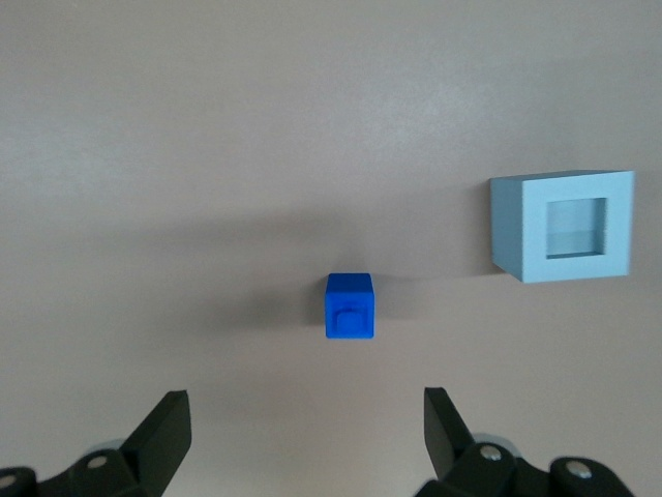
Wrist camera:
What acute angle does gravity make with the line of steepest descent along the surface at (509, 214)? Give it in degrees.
2 degrees.

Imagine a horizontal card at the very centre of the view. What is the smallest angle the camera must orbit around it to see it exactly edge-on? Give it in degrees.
78 degrees.

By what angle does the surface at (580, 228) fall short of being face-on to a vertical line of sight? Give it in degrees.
3 degrees.

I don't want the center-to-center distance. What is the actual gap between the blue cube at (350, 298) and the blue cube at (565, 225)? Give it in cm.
12 centimeters.

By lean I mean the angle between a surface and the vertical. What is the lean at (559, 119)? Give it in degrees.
90 degrees.

